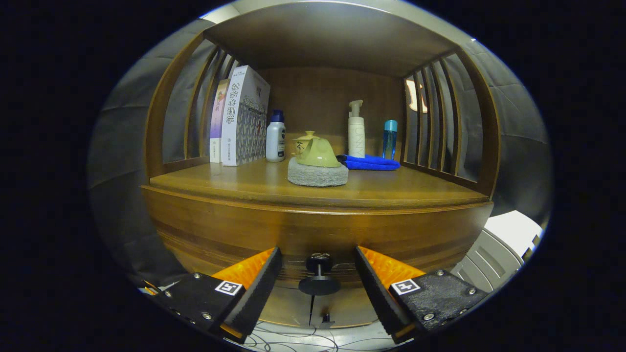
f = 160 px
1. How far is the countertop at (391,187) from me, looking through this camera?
About 7.1 inches.
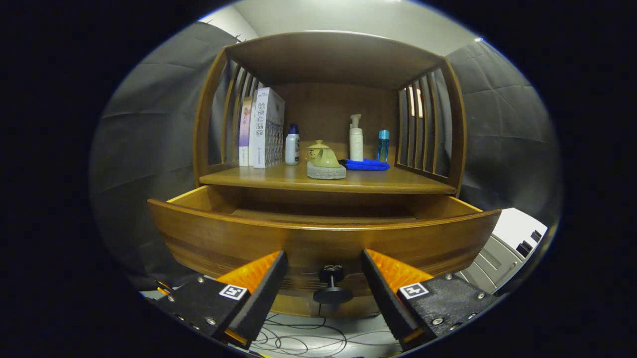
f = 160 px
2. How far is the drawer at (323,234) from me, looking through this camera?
About 5.3 inches.
